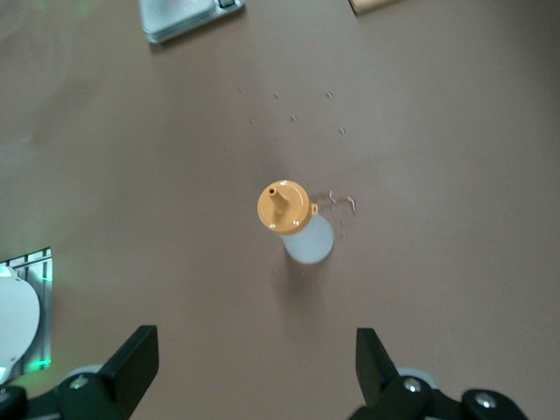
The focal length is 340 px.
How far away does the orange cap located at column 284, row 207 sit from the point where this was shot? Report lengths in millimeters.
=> Approx. 331 millimeters
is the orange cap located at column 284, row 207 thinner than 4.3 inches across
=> Yes
